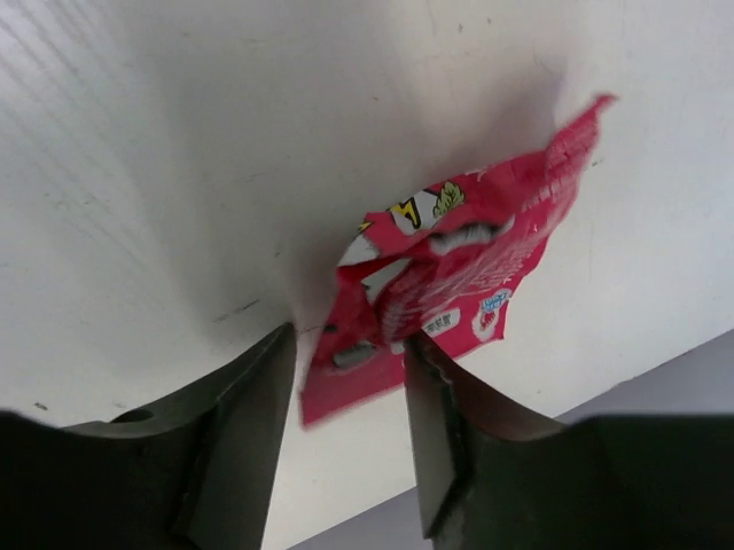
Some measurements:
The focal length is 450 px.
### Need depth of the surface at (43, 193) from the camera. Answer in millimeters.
95 millimeters.

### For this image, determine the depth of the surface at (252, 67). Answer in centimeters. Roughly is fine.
9 centimeters.

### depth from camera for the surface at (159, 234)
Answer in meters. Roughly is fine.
0.11 meters.

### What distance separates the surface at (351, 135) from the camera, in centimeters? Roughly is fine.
11 centimeters.

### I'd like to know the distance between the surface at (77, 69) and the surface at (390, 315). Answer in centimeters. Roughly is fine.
9 centimeters.

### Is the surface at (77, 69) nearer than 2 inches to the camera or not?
No.

